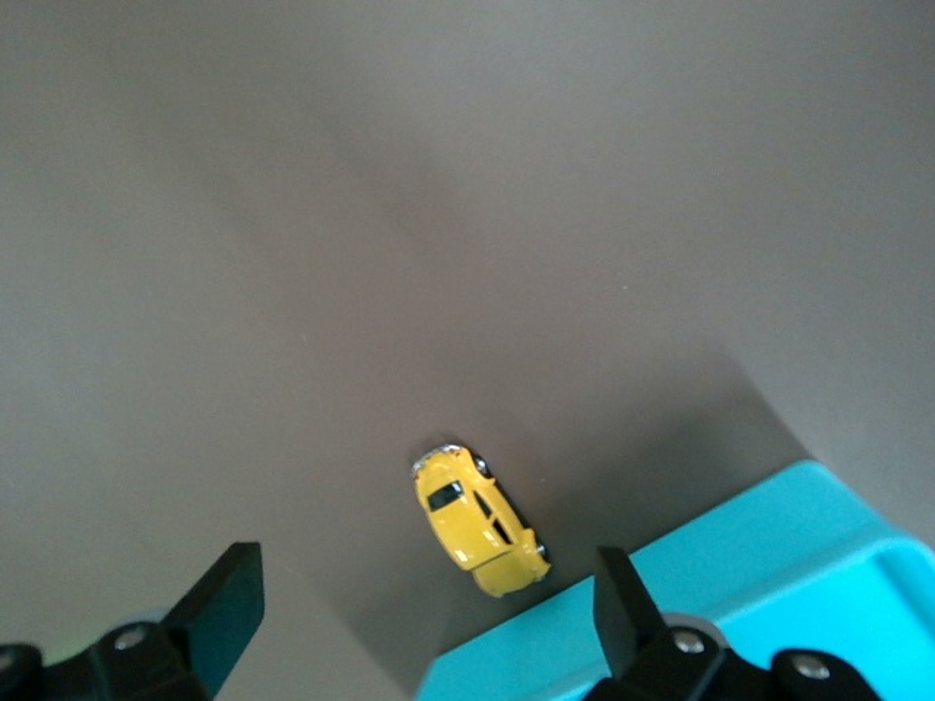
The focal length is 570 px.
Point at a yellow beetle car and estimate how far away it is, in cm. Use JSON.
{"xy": [482, 533], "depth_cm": 34.6}
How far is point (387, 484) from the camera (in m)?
0.387
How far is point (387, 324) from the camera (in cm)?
35.6
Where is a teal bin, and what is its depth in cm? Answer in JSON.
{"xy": [794, 565], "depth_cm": 25.0}
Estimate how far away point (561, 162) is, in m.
0.314
